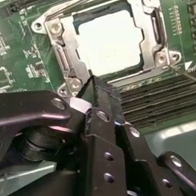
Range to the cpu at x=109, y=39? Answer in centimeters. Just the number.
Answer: 22.2
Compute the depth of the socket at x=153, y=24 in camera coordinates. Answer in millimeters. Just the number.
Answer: 223
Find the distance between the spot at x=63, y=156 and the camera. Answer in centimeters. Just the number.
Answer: 11.4
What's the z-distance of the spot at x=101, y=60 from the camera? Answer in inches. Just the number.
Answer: 9.0
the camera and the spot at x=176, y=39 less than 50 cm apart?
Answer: yep
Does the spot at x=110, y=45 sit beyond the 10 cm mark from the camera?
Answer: yep
